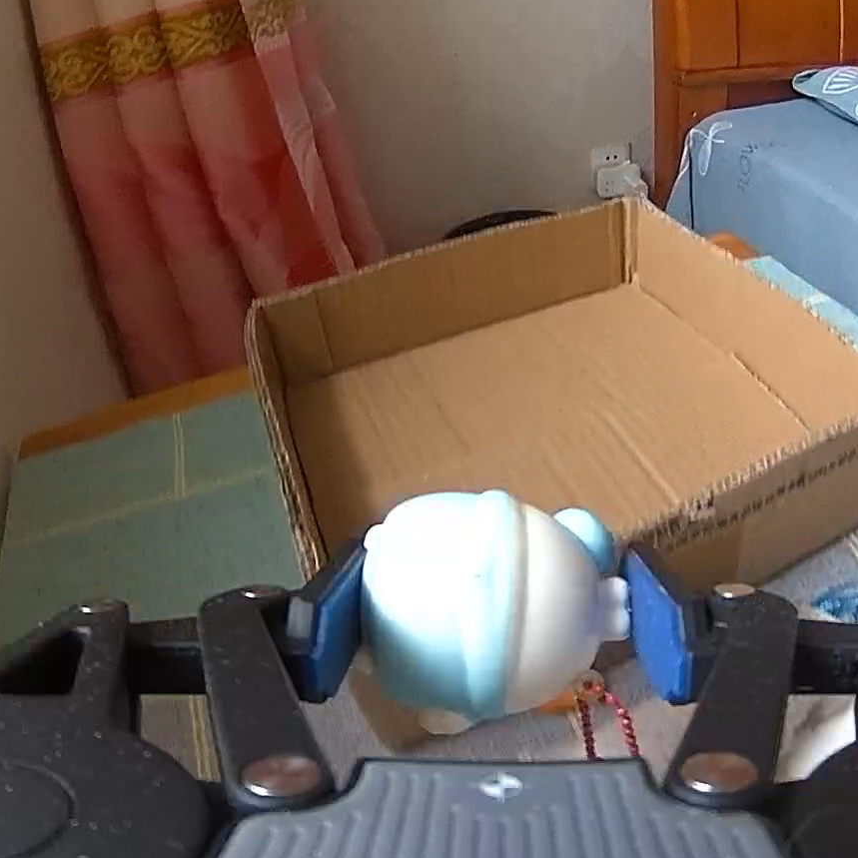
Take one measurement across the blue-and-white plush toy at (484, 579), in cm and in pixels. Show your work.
Physical span ≈ 4.2 cm
Edges: (462, 492), (519, 714)
Span in the image = √((519 - 462)² + (714 - 492)²) = 229 px
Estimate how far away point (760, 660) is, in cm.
8.2
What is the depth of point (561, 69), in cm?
125.1
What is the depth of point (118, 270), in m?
0.744
